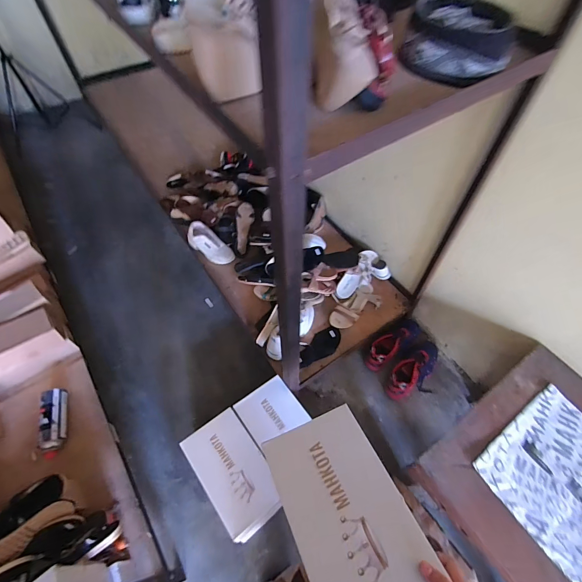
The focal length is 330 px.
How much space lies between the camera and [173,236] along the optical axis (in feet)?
5.276

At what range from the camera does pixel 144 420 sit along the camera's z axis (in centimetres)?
111.6

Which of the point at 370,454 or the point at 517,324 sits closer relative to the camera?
the point at 370,454

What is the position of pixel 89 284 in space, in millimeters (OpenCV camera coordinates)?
(-838, -24, 1424)

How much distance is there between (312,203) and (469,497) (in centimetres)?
115.6

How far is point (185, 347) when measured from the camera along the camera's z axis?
1.272 meters

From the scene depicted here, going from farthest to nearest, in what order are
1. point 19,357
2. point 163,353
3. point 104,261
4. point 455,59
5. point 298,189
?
point 104,261, point 163,353, point 19,357, point 455,59, point 298,189

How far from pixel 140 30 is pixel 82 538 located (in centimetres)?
108.3

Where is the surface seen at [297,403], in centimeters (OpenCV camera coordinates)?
(2.1, 33.8, 97.8)

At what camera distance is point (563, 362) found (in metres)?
0.849

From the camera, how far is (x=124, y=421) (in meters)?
1.102

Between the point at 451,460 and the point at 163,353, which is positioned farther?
the point at 163,353

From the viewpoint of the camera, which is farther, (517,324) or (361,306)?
(361,306)

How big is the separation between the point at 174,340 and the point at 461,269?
1.048 metres

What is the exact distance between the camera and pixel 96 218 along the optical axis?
176.5cm

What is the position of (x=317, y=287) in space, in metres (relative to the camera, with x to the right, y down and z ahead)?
(0.096, -0.012, 1.184)

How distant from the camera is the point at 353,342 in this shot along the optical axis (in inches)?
47.06

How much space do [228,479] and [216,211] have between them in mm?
1059

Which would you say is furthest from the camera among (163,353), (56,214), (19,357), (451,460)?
(56,214)

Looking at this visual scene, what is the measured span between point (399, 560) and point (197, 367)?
95.7 centimetres

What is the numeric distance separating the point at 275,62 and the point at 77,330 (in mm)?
1331

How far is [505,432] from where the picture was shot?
0.761 meters

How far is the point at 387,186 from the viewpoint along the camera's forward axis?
1.112m
